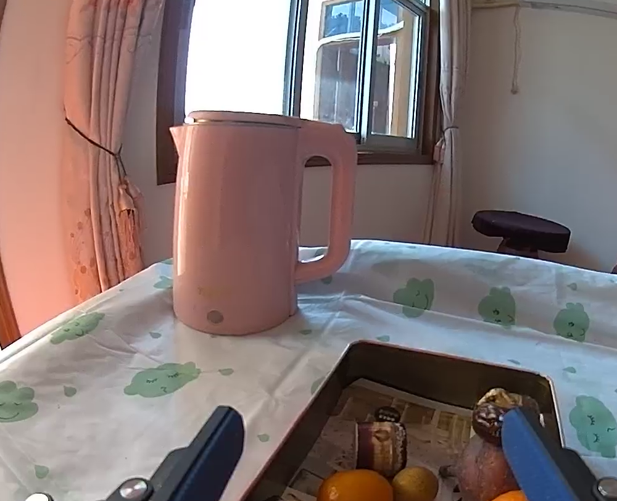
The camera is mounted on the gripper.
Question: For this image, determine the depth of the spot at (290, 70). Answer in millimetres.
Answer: 1405 millimetres

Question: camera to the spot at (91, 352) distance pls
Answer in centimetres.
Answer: 30.0 centimetres

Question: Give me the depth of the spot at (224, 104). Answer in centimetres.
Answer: 125.2 centimetres

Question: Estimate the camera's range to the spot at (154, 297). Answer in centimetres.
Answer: 40.8 centimetres

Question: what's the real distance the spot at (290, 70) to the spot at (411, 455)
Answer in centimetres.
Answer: 148.3 centimetres

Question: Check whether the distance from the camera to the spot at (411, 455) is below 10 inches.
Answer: Yes

